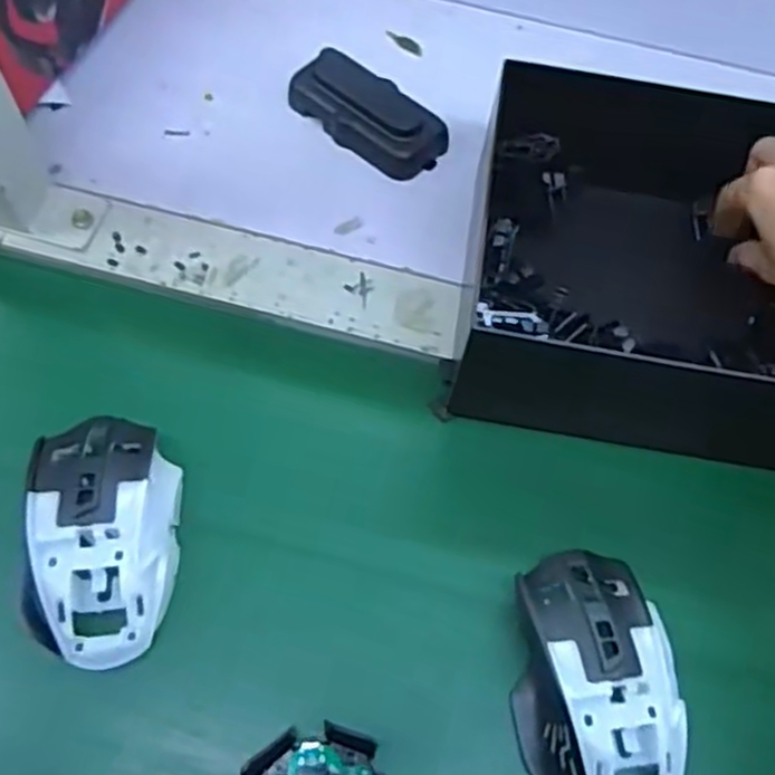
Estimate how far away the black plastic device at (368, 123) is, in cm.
50.9
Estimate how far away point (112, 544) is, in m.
0.350
